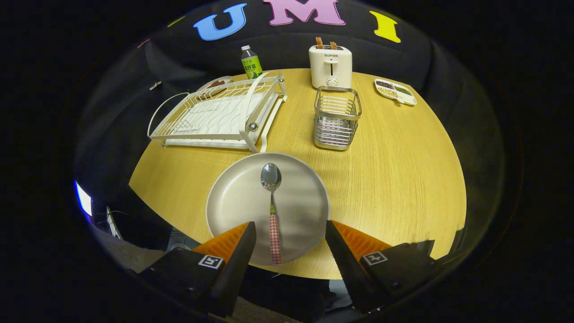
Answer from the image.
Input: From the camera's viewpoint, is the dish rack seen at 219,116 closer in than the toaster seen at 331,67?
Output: No
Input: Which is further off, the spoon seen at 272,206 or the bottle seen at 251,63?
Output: The bottle
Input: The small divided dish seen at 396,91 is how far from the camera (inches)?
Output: Around 12.5 in
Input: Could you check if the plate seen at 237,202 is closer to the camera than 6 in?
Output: No
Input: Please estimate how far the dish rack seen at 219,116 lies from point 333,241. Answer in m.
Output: Around 0.431 m
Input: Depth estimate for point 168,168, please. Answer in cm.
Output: Around 31.2 cm
